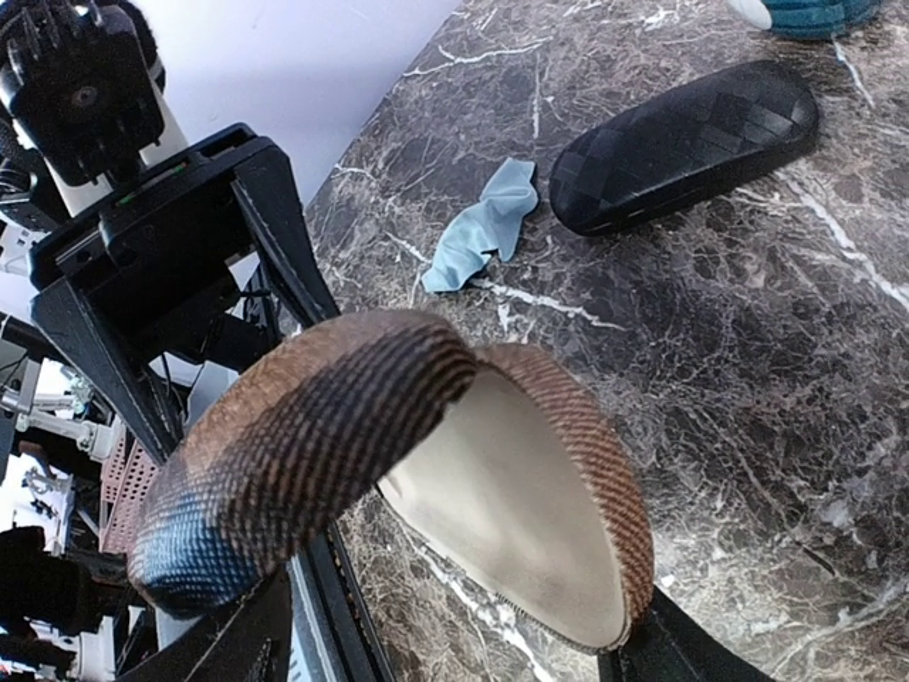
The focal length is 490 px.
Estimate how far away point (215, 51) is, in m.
0.535
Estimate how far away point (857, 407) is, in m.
0.141
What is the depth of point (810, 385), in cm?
15.9
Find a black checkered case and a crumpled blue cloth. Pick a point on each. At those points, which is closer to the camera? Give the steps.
Black checkered case: at (682, 142), depth ≈ 20.5 cm
Crumpled blue cloth: at (483, 228), depth ≈ 31.3 cm
Comparison: 20.5 < 31.3
Closer: black checkered case
